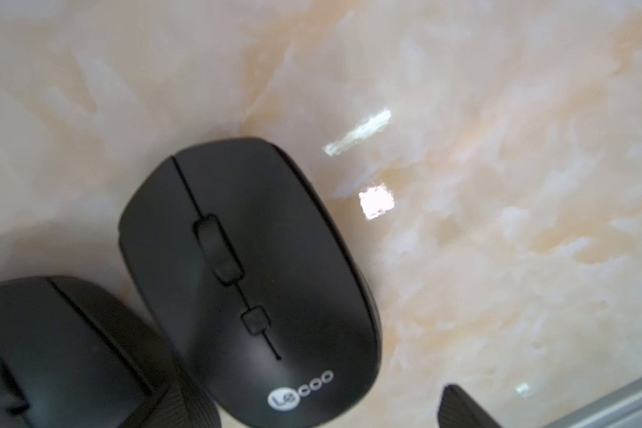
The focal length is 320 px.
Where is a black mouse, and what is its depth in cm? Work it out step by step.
Position in the image: (246, 273)
Edges: (177, 153), (329, 420)
Size in pixels = sqrt((329 - 177)**2 + (420 - 153)**2) = 307 px
Real size ~ 8.3 cm
Depth = focal length * real size / size in pixels = 320 * 8.3 / 307 = 8.7 cm
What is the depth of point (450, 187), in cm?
10.9
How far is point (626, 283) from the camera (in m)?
0.141
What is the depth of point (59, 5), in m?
0.075
